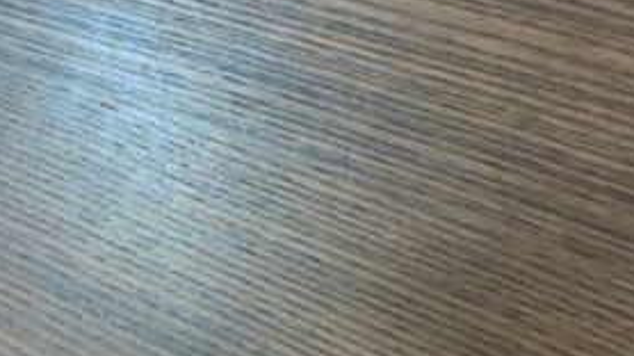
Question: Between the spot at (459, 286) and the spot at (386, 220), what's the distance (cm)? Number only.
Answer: 2.0

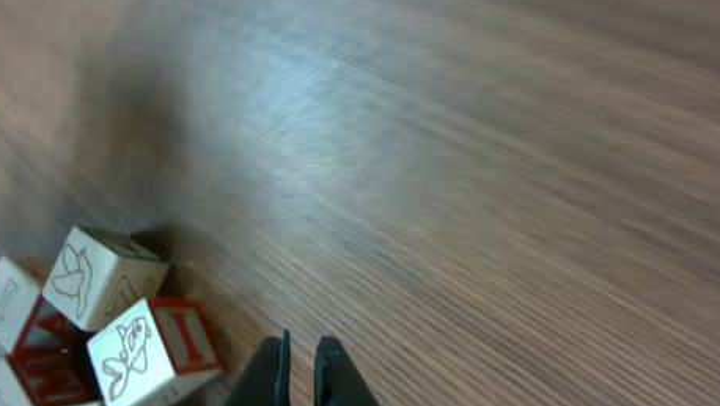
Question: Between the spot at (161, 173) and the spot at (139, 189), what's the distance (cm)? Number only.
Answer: 1.3

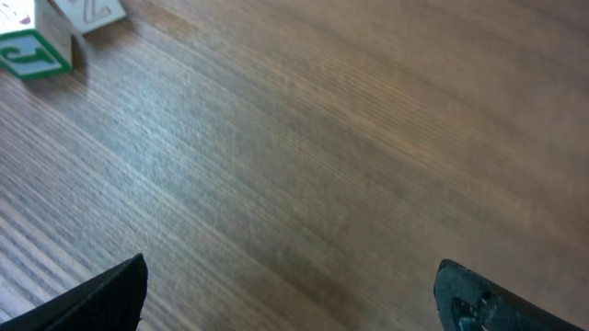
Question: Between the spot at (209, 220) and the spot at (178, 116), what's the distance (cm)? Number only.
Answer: 6.1

